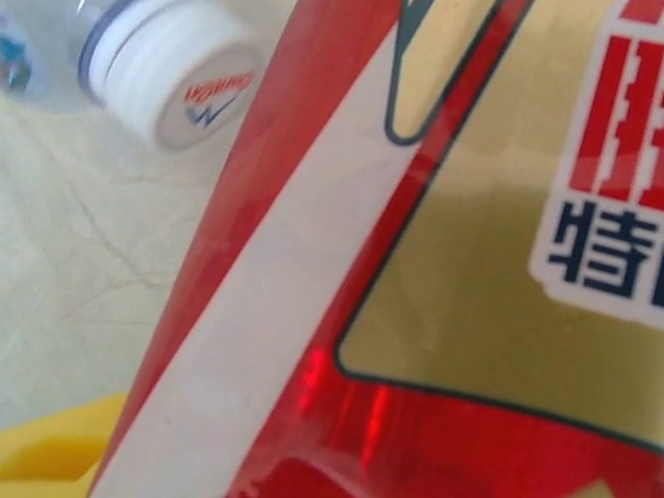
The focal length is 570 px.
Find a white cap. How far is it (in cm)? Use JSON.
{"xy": [176, 66], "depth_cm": 10.6}
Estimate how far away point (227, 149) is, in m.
0.146
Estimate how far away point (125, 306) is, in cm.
13.5
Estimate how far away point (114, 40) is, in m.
0.107
